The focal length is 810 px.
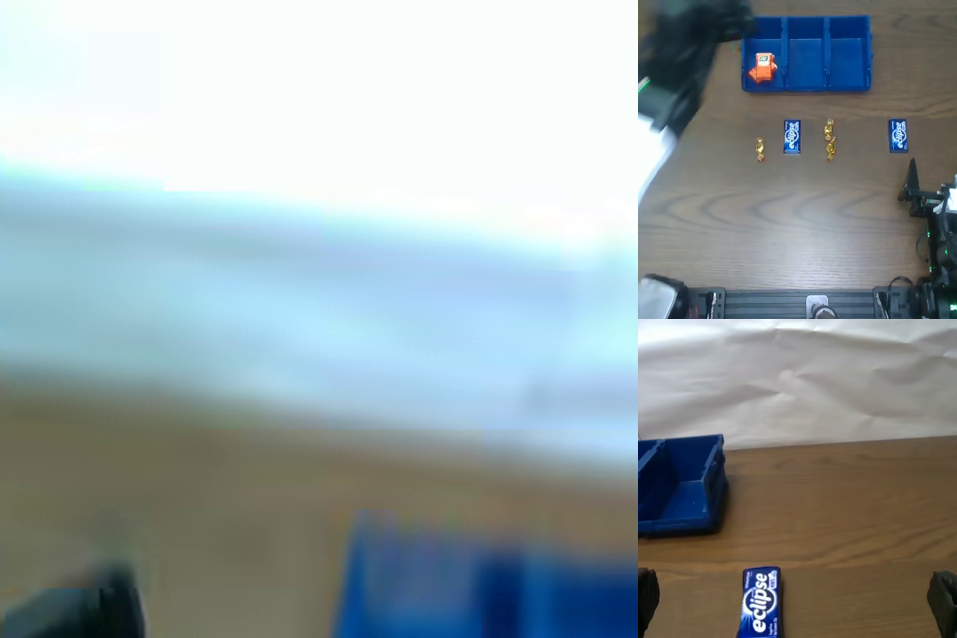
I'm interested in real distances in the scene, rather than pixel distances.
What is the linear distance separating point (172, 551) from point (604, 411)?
11.35 inches

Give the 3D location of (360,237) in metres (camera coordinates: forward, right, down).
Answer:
(0.465, 0.026, -0.047)

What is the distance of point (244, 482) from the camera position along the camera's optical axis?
1.755ft

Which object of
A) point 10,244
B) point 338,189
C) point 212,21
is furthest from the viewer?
point 10,244

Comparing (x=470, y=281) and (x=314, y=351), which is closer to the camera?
(x=470, y=281)

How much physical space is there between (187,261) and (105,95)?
10.9 cm

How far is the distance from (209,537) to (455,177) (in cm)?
26.4

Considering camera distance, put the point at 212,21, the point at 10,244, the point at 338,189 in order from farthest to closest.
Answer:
the point at 10,244
the point at 338,189
the point at 212,21

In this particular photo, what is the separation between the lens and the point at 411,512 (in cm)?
53.0

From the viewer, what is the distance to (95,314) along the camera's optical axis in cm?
55.4

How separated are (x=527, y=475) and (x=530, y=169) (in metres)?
0.243

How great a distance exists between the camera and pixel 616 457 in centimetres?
55.4

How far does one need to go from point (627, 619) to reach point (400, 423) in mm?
202

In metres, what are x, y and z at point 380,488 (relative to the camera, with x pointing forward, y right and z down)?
(0.541, 0.043, 0.114)

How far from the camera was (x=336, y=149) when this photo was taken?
43.1cm

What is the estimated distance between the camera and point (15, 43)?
432 millimetres

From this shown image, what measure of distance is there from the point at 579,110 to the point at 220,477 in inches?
12.57

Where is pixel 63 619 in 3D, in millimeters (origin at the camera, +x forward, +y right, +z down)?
(89, -26, 31)

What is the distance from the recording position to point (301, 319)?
0.520 metres

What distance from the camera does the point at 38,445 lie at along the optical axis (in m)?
0.540

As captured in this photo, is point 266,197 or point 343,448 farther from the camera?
point 343,448

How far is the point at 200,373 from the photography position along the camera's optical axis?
576 millimetres

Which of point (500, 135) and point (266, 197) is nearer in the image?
point (500, 135)
